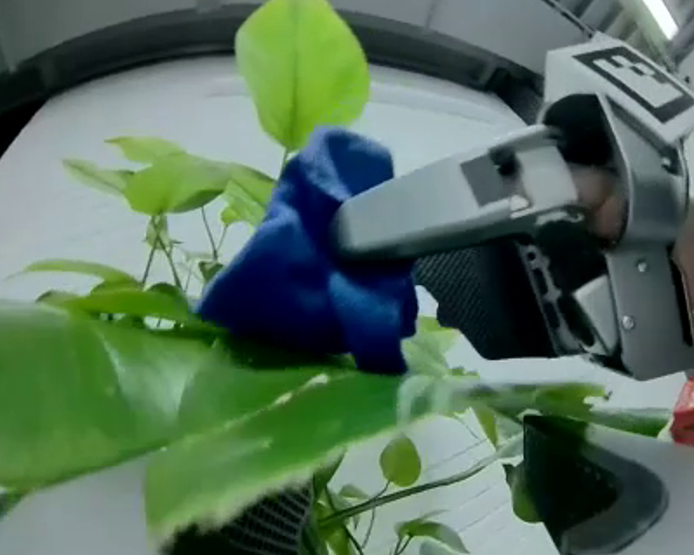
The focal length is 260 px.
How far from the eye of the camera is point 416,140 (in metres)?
1.171

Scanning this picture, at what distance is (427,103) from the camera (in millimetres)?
1361

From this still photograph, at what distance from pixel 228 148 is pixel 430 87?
1462mm

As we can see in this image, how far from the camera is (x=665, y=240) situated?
6.2 cm

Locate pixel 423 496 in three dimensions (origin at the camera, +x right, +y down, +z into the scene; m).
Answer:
(0.146, 0.507, 0.472)

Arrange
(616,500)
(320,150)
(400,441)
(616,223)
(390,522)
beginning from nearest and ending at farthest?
(616,500) < (616,223) < (320,150) < (400,441) < (390,522)

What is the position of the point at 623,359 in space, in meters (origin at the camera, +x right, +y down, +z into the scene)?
(0.115, 0.035, 0.068)

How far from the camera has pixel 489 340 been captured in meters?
0.128

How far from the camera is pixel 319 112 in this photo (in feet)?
0.709

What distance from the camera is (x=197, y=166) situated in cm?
22.2

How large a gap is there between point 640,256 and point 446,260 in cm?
9.9

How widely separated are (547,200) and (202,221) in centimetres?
88.3

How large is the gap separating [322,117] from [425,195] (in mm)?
167

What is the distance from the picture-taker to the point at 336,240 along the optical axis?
128 millimetres

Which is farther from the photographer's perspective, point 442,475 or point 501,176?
point 442,475

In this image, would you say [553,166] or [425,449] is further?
[425,449]

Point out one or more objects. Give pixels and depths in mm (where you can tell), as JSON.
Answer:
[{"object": "cloth", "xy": [303, 282], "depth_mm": 126}, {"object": "large leaf", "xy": [96, 394]}]

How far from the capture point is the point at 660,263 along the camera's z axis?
0.064 metres
